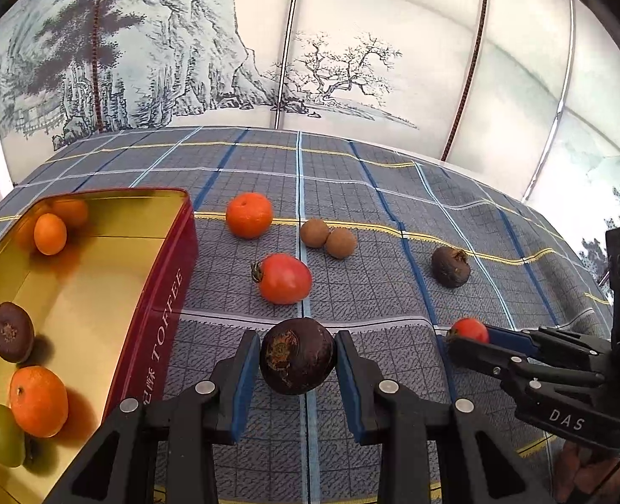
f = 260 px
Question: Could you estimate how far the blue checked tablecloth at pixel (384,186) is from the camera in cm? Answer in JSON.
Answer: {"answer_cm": 34.7}

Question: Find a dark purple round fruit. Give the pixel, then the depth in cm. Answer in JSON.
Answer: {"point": [297, 356], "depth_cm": 10.3}

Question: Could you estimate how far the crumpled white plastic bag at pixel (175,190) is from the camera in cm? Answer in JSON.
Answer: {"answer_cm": null}

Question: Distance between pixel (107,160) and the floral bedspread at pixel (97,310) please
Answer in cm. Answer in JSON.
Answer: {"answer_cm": null}

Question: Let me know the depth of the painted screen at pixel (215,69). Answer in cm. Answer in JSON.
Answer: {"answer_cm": 48.0}

